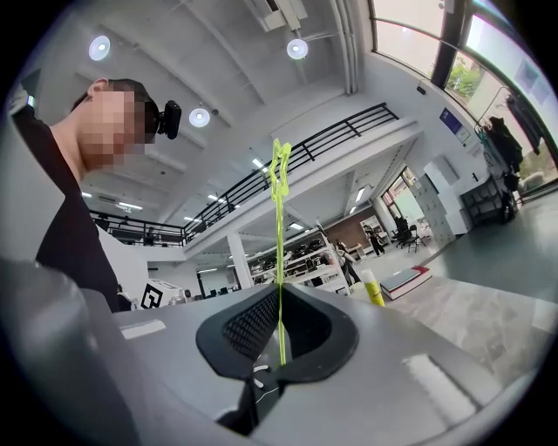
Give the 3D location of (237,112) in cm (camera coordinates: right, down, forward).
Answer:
(-157.4, -395.2, 392.4)

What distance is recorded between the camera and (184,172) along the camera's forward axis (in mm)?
5219

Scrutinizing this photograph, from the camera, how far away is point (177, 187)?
211.13 inches

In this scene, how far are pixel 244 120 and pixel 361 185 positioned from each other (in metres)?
5.00

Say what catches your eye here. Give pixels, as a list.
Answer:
- stick (280,260)

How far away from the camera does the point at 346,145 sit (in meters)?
2.42

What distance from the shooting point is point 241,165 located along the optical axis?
18.649ft

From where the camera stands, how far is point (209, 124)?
155.39 inches

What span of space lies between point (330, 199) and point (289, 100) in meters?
3.79

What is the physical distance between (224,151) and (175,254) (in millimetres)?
4196

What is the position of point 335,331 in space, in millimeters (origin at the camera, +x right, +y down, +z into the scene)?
(39, 79, 73)

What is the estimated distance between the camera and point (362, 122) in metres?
2.62

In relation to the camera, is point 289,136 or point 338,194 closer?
point 289,136

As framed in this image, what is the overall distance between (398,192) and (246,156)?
676.7cm

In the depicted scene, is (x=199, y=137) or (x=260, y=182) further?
(x=199, y=137)

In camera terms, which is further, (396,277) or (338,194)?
(338,194)

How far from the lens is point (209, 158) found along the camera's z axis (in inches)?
183.13

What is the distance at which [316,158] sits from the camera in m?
2.94
